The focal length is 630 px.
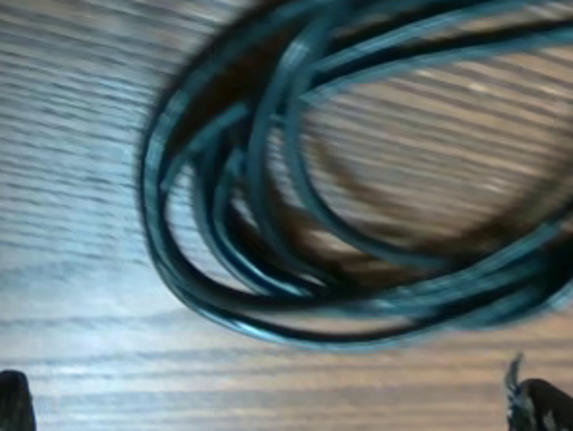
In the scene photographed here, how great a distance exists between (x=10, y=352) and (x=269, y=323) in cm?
6.9

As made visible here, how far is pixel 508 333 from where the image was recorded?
0.630ft

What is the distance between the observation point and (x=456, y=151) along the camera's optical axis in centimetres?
14.4

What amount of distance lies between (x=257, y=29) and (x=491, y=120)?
0.058m

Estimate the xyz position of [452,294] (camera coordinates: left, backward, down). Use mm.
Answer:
(-42, -161, 20)

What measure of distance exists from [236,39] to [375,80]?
0.031 m

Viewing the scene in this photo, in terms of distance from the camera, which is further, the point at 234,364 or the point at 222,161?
the point at 234,364

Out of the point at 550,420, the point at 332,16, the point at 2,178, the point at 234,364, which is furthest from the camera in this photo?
the point at 234,364

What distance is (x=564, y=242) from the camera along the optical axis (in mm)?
160

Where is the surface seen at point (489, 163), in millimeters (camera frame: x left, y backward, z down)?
(-48, -148, -12)

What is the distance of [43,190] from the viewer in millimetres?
135

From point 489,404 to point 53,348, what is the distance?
0.142 metres

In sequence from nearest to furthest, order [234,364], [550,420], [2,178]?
1. [550,420]
2. [2,178]
3. [234,364]

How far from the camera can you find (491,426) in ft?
0.741

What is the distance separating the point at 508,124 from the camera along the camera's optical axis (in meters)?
0.142

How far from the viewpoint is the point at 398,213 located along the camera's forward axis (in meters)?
0.154

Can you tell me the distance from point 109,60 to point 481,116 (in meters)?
0.080

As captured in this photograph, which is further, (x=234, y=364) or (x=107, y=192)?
(x=234, y=364)

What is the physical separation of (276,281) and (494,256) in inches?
2.17

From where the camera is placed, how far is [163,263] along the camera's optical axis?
15.0 cm

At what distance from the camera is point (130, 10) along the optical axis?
0.113 metres

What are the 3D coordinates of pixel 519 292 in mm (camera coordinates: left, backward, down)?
(-59, -162, 20)

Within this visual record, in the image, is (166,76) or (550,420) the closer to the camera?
(550,420)
